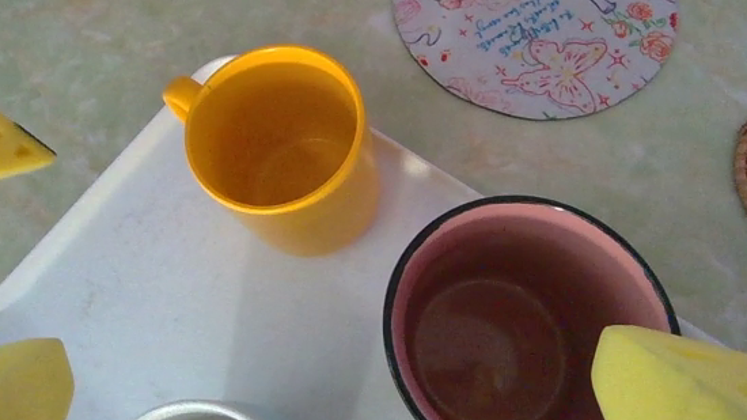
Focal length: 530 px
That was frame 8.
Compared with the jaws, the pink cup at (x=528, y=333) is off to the right.
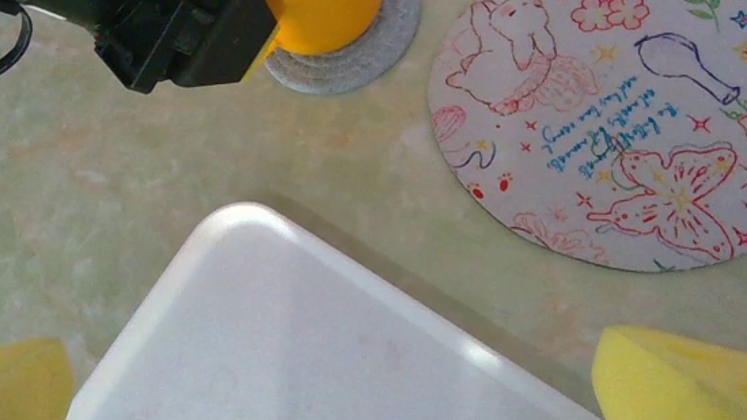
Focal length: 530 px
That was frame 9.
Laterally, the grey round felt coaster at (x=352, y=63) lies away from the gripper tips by 0.6 inches right.
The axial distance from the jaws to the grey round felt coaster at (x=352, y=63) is 9.5 inches.
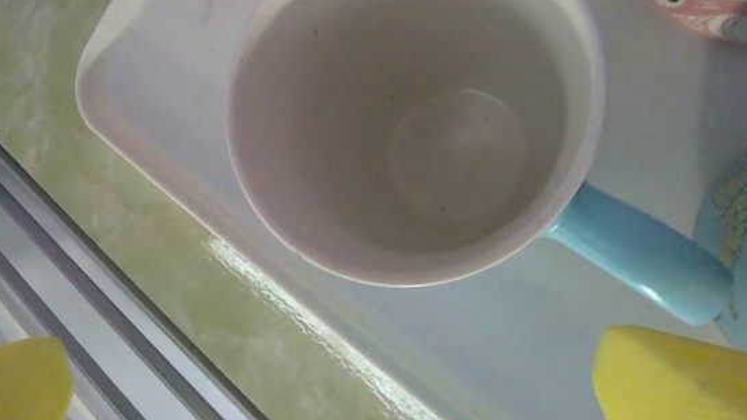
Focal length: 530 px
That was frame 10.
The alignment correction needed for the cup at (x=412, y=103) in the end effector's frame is 1.3 inches right and 0.1 inches up.
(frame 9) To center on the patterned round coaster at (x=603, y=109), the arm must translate right.
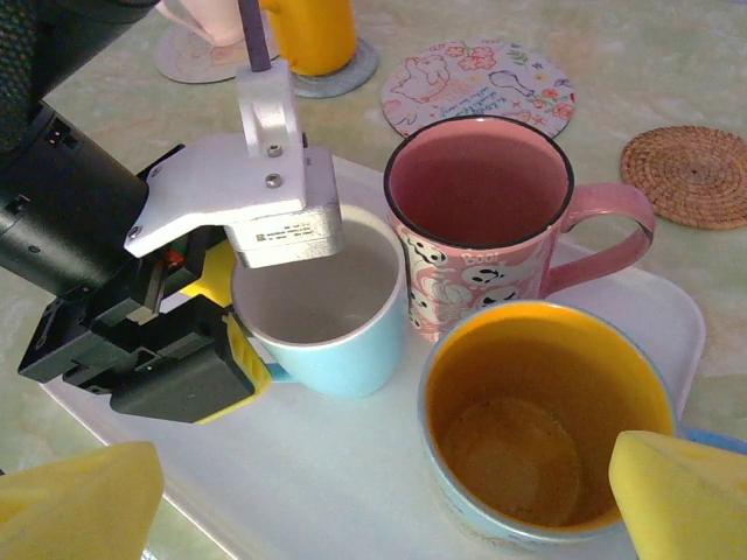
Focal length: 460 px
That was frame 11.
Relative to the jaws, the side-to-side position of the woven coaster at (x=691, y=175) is 9.4 inches right.
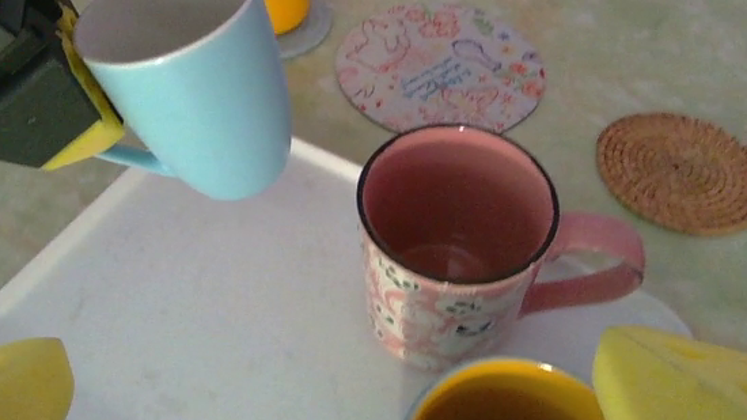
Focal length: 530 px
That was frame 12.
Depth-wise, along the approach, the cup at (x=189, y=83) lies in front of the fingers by 5.2 inches.
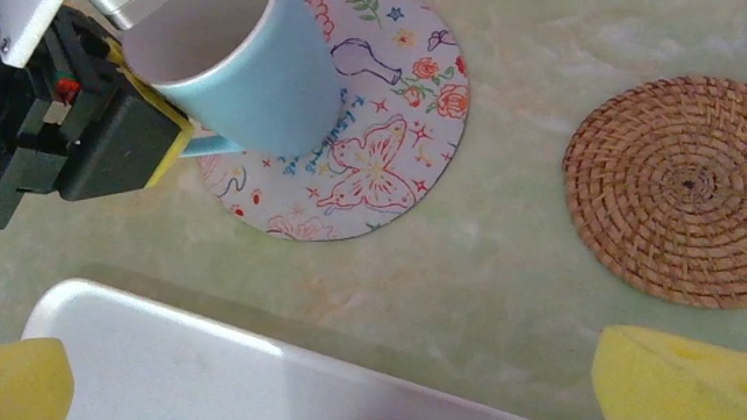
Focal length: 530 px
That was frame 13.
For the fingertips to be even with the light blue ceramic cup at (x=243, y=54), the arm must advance 5.6 inches.
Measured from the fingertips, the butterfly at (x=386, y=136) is 8.5 inches away.
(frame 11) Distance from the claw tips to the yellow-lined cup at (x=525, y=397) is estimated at 7.2 inches.
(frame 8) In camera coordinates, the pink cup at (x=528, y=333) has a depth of 10.2 inches.
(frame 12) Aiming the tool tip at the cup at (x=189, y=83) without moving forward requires 2.1 inches left and 0.3 inches up.
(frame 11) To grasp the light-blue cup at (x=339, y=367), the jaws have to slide left.
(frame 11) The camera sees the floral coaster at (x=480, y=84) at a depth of 17.2 inches.
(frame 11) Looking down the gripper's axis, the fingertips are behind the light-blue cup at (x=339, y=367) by 4.4 inches.
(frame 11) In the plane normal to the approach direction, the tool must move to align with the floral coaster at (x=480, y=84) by 3.8 inches right and 2.4 inches up.
